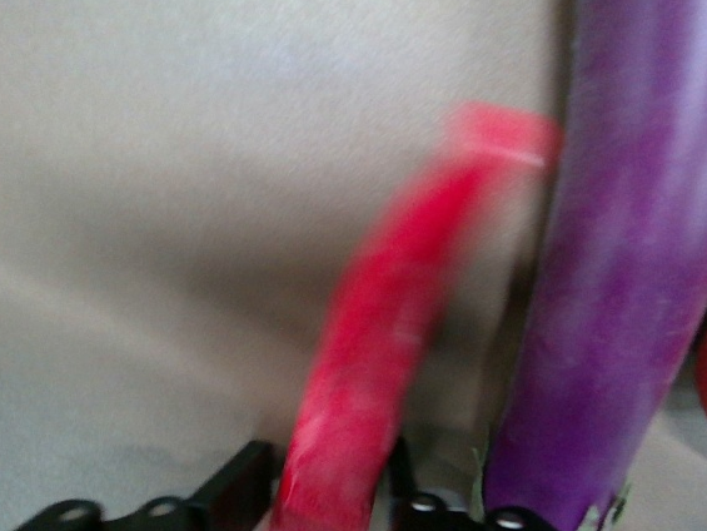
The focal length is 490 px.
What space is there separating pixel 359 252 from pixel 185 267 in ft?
0.16

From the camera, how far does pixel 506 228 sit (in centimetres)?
13.5

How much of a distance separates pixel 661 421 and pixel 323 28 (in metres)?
0.16

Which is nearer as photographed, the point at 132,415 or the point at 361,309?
the point at 361,309

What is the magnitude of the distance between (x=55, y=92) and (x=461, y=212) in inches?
4.12

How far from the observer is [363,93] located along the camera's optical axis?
0.402 feet

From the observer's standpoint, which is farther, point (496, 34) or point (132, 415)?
point (132, 415)

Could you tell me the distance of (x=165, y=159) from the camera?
123 mm

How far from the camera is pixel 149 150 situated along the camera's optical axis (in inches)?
4.81

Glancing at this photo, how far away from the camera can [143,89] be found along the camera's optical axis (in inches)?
4.65

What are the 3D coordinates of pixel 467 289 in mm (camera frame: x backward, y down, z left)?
(-140, 7, -33)

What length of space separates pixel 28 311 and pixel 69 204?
3.3 cm

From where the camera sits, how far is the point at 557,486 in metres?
0.12

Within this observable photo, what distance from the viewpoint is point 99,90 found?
0.12m

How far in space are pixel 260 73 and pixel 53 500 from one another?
14.3 centimetres

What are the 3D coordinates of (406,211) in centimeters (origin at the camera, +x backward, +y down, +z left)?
(-12.9, -1.4, -1.4)

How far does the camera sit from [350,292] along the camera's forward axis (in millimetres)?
126

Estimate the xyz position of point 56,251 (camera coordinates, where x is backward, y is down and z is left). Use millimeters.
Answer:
(-127, -4, 78)

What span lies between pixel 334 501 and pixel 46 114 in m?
0.12

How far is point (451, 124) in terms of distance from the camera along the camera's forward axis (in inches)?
4.97
